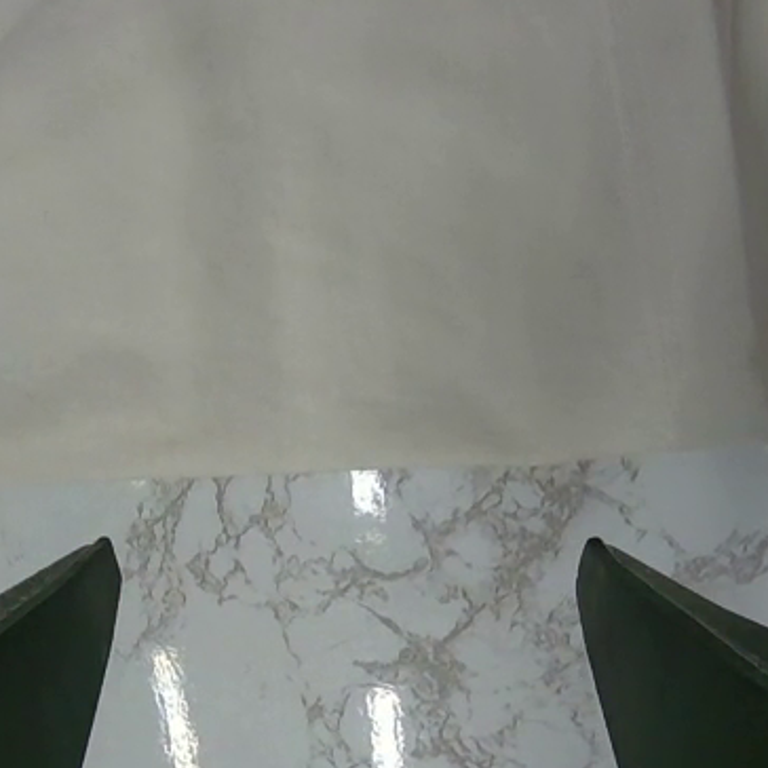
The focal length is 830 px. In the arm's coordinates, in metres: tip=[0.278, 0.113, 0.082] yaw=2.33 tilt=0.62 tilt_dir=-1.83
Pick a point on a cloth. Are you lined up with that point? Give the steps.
Cloth: pixel (243, 207)
Where the gripper would land, going straight down: (444, 441)
Gap right in the image ≈ -0.054 m
Gap up in the image ≈ 0.057 m
Image right, in the arm's axes = (cos(yaw), sin(yaw)) = (cos(2.33), sin(2.33)) = (-0.688, 0.725)
Image up, in the arm's axes = (-sin(yaw), cos(yaw)) = (-0.725, -0.688)
Move = gap right × image right + gap up × image up = -0.054 × (-0.688, 0.725) + 0.057 × (-0.725, -0.688) = (-0.004, -0.078) m
Goal = tip + move = (0.278, 0.113) + (-0.004, -0.078) = (0.274, 0.035) m
Length of the move = √((-0.004)² + (-0.078)²) = 0.078 m
Lined up (within 0.02 m)? 0.078 ≥ 0.02, so no
